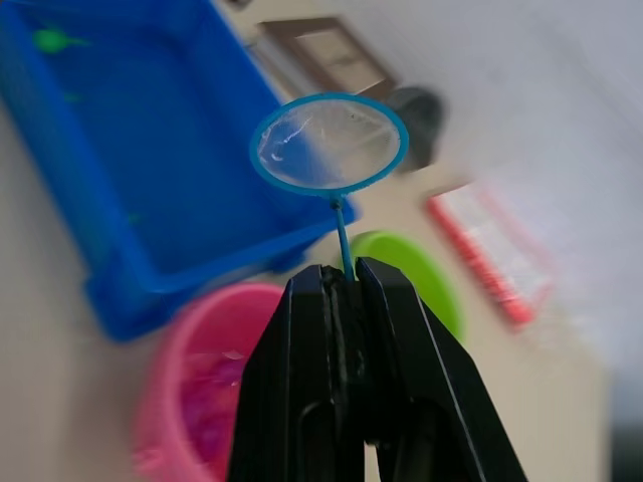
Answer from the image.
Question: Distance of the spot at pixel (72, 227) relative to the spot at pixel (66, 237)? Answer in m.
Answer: It comes to 0.008 metres.

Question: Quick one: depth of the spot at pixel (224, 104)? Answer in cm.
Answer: Its depth is about 35.7 centimetres.

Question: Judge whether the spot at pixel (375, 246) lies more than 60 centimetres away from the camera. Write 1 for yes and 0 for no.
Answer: 0

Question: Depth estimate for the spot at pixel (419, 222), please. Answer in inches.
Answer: Roughly 20.0 inches.

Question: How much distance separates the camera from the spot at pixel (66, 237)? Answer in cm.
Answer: Estimated at 23.8 centimetres.

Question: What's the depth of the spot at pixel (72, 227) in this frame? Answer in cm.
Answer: Roughly 23.6 centimetres from the viewpoint.

